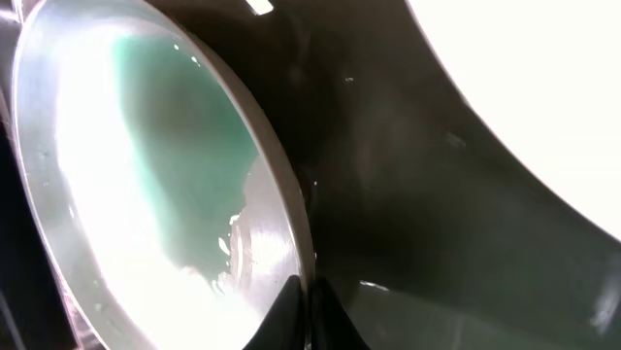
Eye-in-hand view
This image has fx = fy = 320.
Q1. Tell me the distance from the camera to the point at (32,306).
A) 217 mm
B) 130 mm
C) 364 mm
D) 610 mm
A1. A

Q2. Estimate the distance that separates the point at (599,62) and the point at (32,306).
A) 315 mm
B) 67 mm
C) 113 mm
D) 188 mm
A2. A

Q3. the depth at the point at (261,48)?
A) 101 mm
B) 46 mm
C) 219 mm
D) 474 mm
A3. A

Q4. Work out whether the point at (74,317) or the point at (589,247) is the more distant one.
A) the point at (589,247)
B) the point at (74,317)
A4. B

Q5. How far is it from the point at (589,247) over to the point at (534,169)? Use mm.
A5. 21 mm

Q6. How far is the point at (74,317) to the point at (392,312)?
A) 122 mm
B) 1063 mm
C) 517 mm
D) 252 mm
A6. D

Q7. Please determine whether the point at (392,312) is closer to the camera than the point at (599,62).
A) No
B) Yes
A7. A

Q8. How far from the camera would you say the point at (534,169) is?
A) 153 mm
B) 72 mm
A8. B

